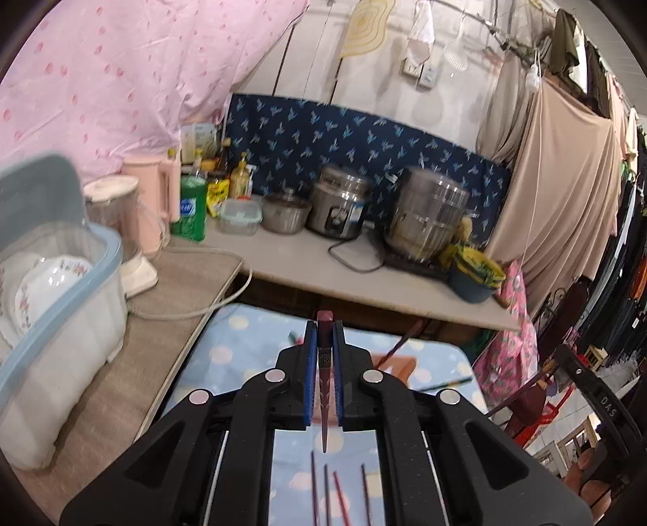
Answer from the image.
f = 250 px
Query: Please tell me the depth of the spot at pixel x=235, y=215 as seen from the camera. Give it in centimetres.
Result: around 78.5 centimetres
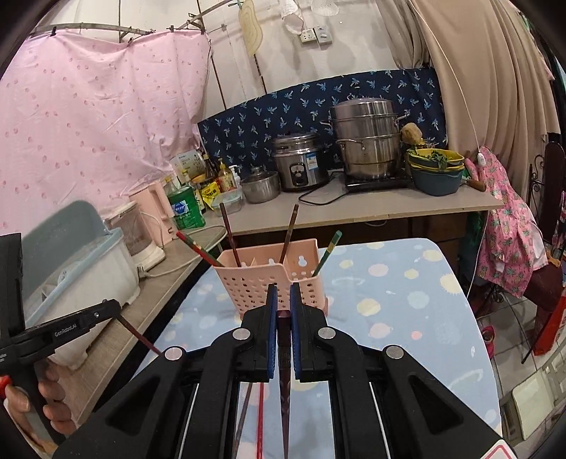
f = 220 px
Query: Please tell me the depth of the brown chopstick at x=242, y=419 as seen from the camera. Give it in centimetres.
Result: around 24.2 centimetres
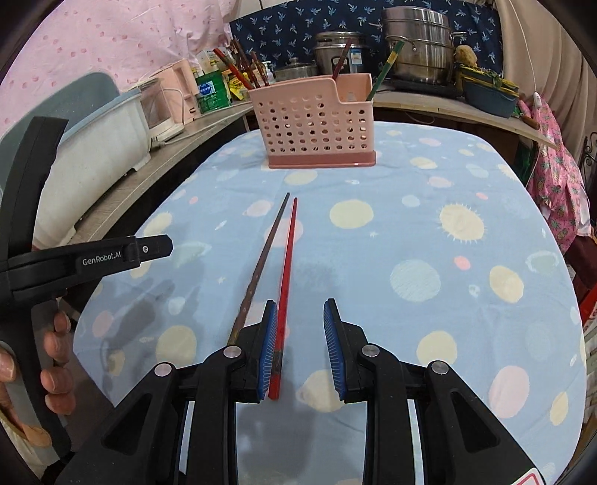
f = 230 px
Query: Please tell me the depth of the red chopstick at x=287, y=269 as seen from the camera. Give it in centimetres.
Result: around 22.8 centimetres
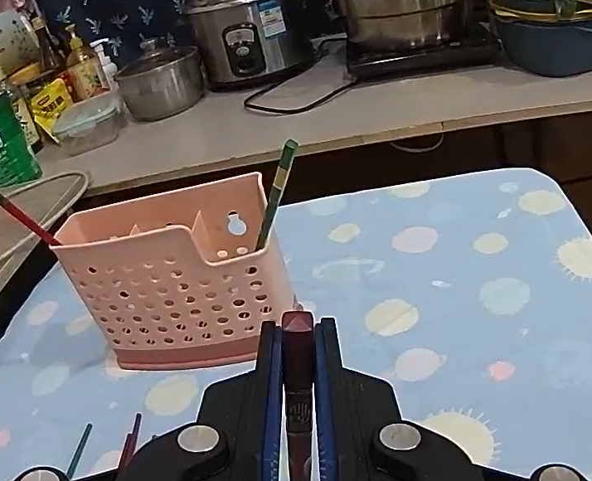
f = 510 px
Query: Please tell me the depth of the rice cooker at x=243, y=23 as seen from the camera. Give it in centimetres.
Result: around 92.5 centimetres
